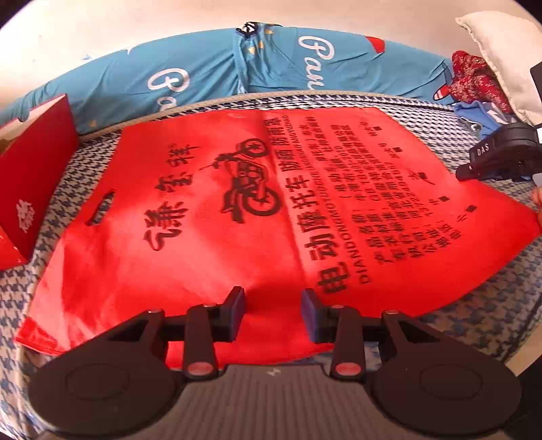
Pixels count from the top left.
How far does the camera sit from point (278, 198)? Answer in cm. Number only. 24.2
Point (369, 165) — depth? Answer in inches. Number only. 11.3
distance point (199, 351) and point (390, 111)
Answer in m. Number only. 0.552
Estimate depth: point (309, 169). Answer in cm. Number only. 27.8
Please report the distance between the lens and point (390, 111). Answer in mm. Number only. 446
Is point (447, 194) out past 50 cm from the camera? No
